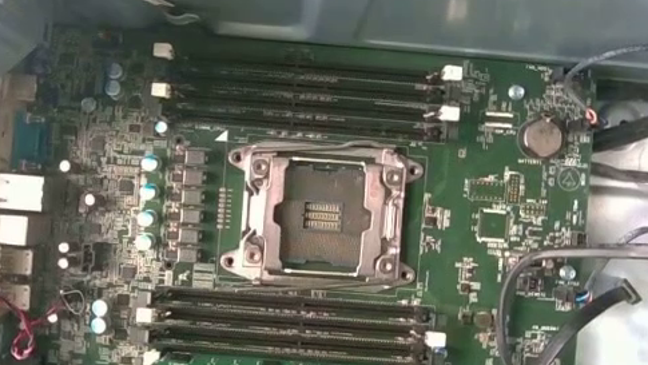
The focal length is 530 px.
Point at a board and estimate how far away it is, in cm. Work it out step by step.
Location: (488, 203)
Endpoints: (37, 262), (586, 219)
Apparent size = sqrt((586 - 37)**2 + (262 - 219)**2) = 551 px
Physical size ~ 29.9 cm
Depth = focal length * physical size / apparent size = 530 * 29.9 / 551 = 28.8 cm
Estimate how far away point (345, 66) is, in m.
0.283
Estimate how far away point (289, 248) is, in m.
0.282
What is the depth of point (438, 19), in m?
0.238
